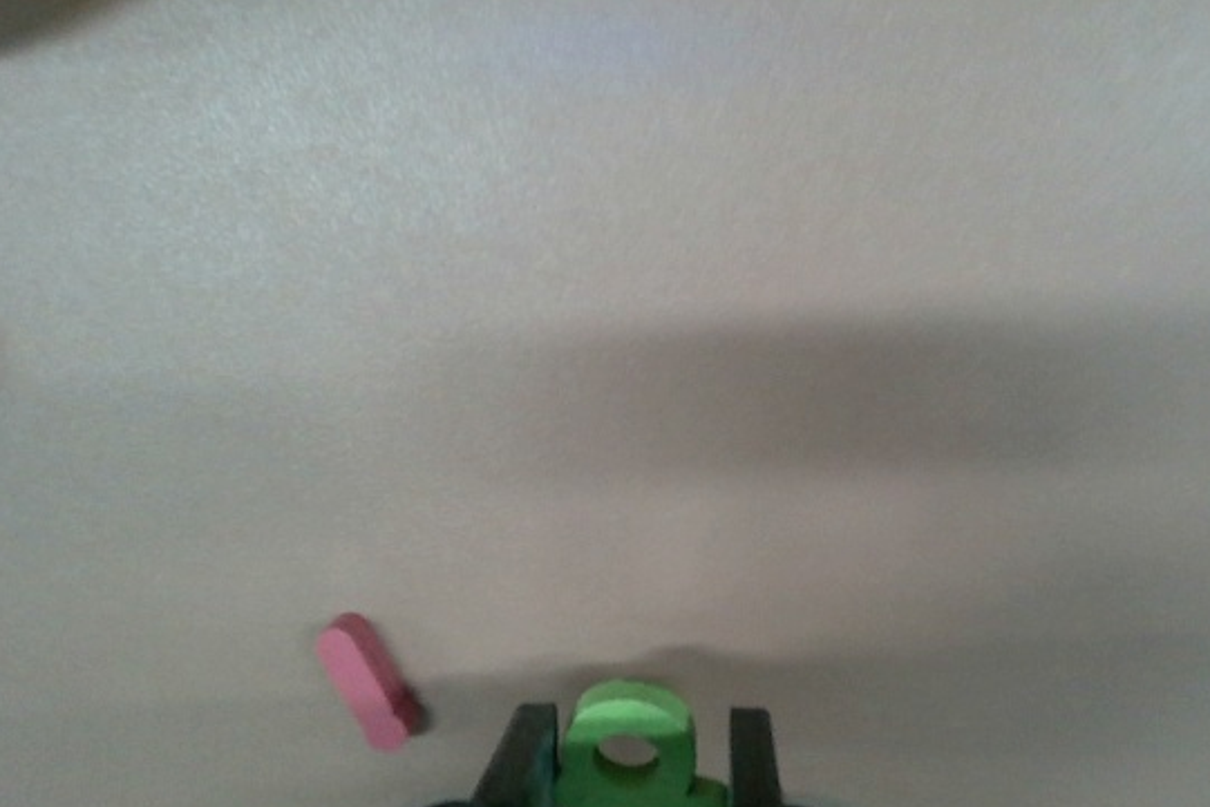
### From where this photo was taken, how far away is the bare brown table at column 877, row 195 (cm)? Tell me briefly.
It's 16.2 cm away.

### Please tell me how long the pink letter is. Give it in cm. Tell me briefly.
Somewhere around 2.8 cm.

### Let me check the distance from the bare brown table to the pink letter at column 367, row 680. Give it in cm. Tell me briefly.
Somewhere around 13.8 cm.

